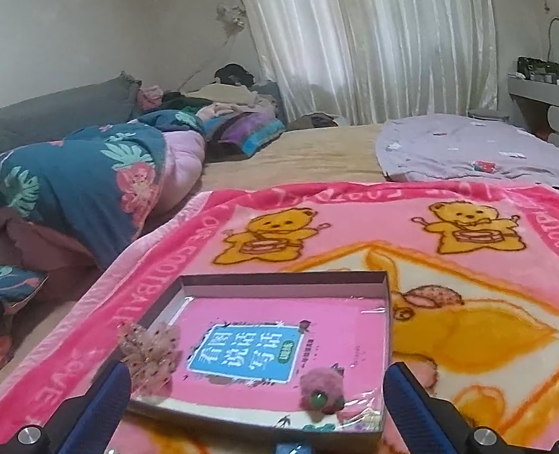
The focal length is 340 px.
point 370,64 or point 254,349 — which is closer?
point 254,349

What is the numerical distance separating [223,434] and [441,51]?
290.3cm

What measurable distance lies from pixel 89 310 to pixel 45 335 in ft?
0.361

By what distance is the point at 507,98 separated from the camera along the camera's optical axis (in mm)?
2261

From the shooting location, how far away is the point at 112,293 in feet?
1.805

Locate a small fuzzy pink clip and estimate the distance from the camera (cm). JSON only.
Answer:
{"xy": [323, 389], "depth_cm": 26.2}

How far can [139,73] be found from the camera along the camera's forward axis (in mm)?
2311

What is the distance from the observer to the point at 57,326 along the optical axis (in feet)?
1.521

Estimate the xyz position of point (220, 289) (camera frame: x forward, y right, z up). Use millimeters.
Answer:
(475, -86, -90)

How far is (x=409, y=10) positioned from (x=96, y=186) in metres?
2.665

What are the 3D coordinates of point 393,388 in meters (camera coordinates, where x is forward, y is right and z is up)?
(0.099, 0.040, -0.053)

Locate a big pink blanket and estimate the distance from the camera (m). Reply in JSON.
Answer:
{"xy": [534, 354], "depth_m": 0.265}

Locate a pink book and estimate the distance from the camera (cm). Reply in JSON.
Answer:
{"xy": [249, 354], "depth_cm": 35.7}

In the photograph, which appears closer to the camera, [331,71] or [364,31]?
[364,31]

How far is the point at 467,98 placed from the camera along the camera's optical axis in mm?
2335

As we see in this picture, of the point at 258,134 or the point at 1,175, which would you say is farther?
the point at 258,134

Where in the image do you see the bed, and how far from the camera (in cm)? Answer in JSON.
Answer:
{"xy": [315, 157], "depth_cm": 117.1}

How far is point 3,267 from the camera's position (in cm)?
51.7

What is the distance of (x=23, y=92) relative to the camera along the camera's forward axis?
133.3cm

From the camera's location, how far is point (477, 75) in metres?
2.222
